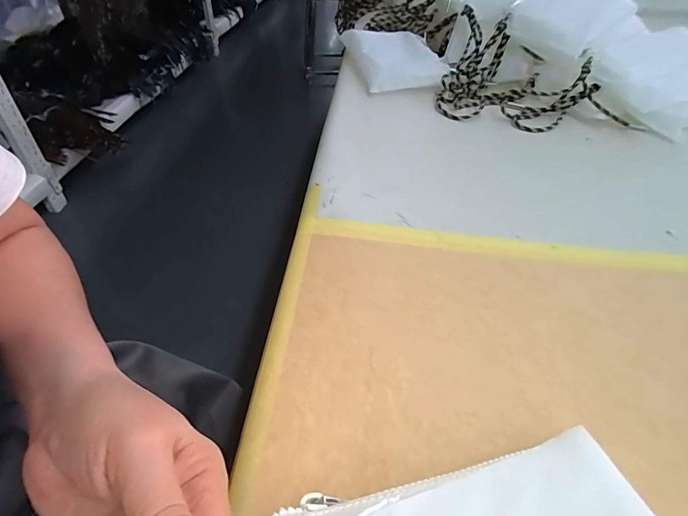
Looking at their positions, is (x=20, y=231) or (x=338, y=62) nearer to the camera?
(x=20, y=231)

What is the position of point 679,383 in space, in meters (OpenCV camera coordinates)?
(0.218, 0.082, 0.275)

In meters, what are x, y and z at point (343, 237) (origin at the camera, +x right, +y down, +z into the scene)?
(-0.001, -0.017, 0.349)

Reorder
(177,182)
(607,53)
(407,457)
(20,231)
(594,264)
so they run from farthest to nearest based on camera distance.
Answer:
(177,182) > (607,53) > (594,264) > (20,231) > (407,457)

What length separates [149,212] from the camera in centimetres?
203.2

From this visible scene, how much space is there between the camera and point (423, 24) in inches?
28.30

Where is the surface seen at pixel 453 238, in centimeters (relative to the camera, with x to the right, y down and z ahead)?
(9.5, -1.7, 36.1)

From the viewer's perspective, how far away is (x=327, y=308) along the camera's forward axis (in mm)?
291

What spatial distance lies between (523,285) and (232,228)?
6.421 ft

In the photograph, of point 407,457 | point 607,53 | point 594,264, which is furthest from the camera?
point 607,53

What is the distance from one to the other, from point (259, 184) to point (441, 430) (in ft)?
6.393

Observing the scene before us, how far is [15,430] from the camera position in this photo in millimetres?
269

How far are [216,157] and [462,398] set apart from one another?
2046 mm

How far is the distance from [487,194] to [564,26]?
0.241 meters

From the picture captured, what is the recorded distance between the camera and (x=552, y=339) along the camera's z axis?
0.960 feet

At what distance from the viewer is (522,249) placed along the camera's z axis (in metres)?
0.359

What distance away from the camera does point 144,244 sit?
6.744 ft

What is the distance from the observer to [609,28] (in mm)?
549

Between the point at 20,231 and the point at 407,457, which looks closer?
the point at 407,457

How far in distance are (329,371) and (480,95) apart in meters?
0.465

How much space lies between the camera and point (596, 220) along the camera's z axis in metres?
0.607

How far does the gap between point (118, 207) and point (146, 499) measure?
7.112 feet
